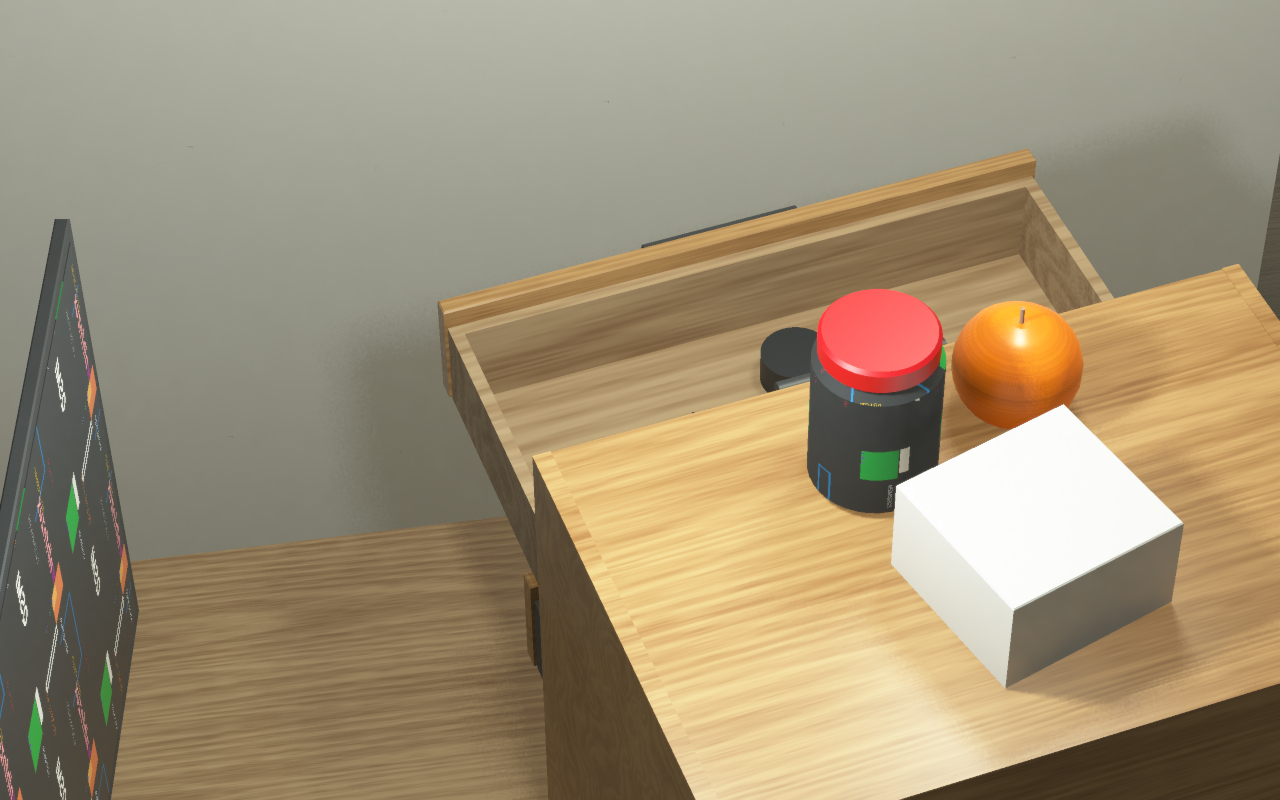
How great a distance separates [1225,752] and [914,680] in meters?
0.164

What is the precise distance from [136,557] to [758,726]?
1086 millimetres

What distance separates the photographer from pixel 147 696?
6.975 feet

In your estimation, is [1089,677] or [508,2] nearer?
[1089,677]

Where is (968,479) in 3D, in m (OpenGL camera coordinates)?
(0.164, -0.040, -1.689)

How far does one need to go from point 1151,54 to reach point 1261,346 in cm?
63.5

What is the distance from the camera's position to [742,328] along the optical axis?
2.089 meters

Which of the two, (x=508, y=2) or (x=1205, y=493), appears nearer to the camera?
(x=1205, y=493)

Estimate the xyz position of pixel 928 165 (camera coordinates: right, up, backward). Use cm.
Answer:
(21.1, 17.1, -247.6)

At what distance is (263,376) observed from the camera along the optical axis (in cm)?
252.5

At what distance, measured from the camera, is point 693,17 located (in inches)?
92.21

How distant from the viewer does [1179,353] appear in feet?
6.017

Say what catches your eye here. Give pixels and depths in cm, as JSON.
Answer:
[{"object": "jar", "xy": [874, 398], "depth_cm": 169.0}]

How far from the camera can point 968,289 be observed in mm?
2111

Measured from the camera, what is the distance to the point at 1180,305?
1.860 meters

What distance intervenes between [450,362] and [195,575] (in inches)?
10.91

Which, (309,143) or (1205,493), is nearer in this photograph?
(1205,493)

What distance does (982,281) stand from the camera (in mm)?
2116
